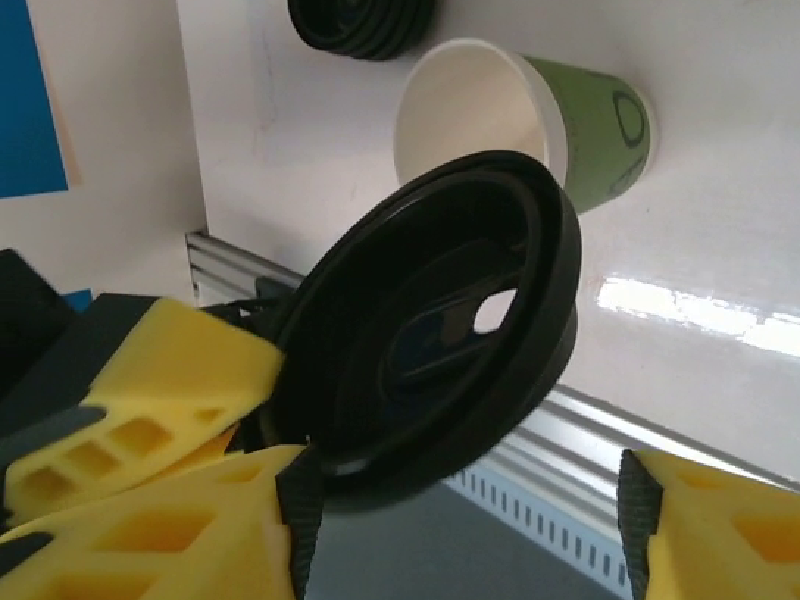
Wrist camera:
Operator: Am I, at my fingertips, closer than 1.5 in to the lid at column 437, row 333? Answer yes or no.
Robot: no
